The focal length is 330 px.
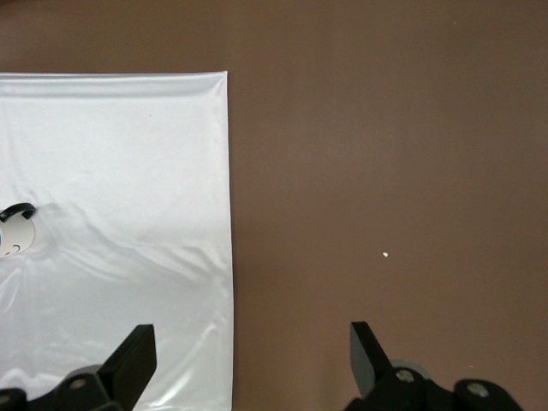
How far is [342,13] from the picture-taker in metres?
0.62

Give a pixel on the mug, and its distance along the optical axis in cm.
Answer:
(16, 236), 61.5 cm

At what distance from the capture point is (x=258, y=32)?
626 mm

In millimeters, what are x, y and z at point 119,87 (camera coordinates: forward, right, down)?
(633, -301, -229)

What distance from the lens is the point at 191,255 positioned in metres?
0.66

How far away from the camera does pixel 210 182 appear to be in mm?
644

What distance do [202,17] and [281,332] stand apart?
63.4cm

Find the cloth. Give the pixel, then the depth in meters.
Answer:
(112, 170), 0.644 meters

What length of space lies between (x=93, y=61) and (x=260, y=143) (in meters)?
0.36

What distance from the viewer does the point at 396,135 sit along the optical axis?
2.093 feet

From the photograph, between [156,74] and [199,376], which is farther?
[199,376]

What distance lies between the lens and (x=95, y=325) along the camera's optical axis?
669 mm

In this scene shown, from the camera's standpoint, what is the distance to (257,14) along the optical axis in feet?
2.04

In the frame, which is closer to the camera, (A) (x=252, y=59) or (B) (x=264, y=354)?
(A) (x=252, y=59)

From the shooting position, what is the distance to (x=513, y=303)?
2.168ft

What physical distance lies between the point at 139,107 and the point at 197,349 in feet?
1.62

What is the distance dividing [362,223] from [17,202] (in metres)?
0.68

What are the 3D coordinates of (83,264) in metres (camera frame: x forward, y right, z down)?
(0.659, -0.386, 0.115)
